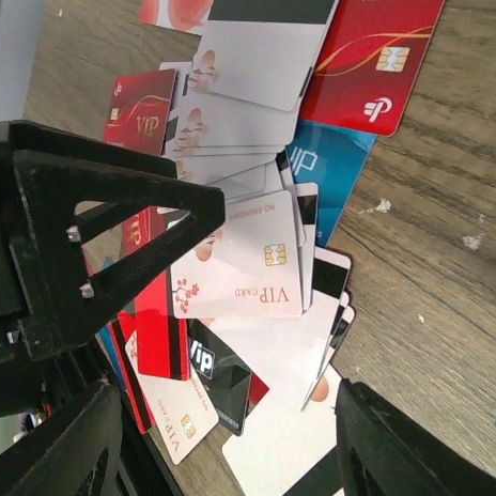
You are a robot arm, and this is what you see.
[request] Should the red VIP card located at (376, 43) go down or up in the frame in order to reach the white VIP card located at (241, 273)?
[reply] Down.
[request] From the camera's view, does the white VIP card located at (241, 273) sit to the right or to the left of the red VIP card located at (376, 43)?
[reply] Left.
